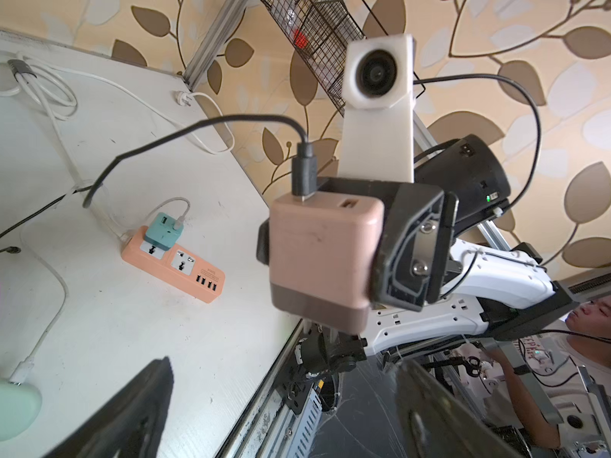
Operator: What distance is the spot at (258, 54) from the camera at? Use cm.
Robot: About 71.6cm from the camera.
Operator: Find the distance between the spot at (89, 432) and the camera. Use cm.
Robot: It's about 5.9cm away.
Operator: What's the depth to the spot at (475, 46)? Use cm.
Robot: That's 55.8cm.
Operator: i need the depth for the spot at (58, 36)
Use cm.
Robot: I'd say 46.5cm.
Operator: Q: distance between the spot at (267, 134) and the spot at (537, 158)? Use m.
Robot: About 0.635m, straight-line.
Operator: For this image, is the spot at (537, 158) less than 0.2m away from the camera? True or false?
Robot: false
